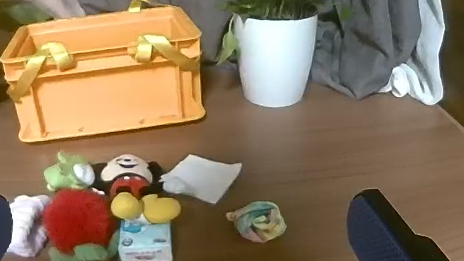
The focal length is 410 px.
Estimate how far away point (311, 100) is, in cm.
67.0
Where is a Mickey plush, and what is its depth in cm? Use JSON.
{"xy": [130, 180], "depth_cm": 40.5}
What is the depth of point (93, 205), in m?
0.38
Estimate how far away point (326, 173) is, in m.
0.49
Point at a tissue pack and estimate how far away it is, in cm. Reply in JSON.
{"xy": [147, 244], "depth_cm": 37.0}
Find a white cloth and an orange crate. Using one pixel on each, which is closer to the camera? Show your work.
White cloth: at (203, 177), depth ≈ 49.6 cm
Orange crate: at (107, 74), depth ≈ 57.2 cm
Comparison: 49.6 < 57.2
Answer: white cloth
